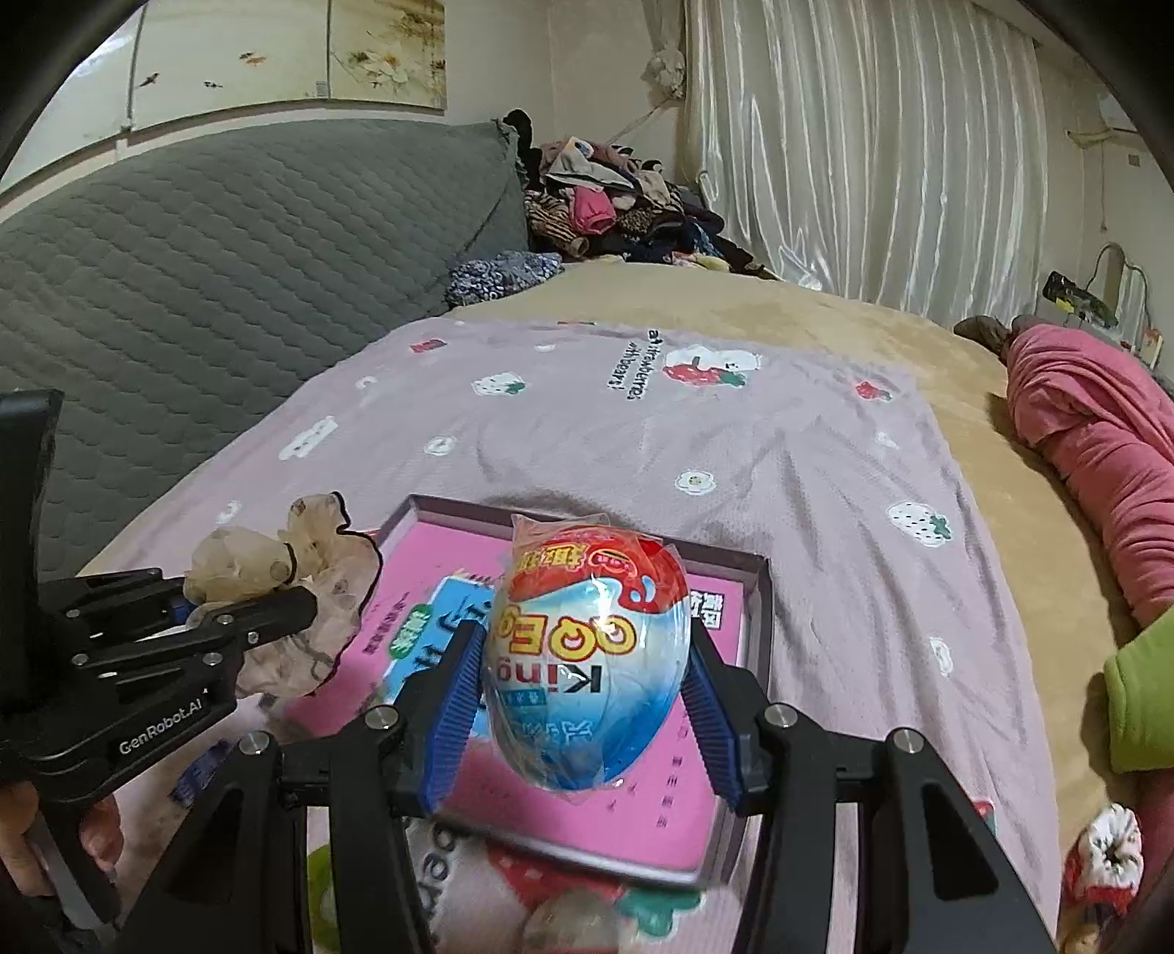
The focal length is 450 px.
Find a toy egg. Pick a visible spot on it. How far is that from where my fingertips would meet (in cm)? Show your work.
Where the fingertips would meet: at (586, 637), depth ≈ 12.9 cm
Toy egg: at (588, 627), depth ≈ 9.2 cm
Forward = object depth - fingertip depth = 9.2 - 12.9 = -3.7 cm
Right of the fingertips ≈ 0.0 cm
Down from the fingertips ≈ -1.3 cm
Straight-line distance = √(forward² + right² + down²) = √((-3.7)² + 0.0² + (-1.3)²) = 3.9 cm
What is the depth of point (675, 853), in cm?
18.8
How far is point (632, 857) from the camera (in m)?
0.188
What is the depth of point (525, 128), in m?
1.362
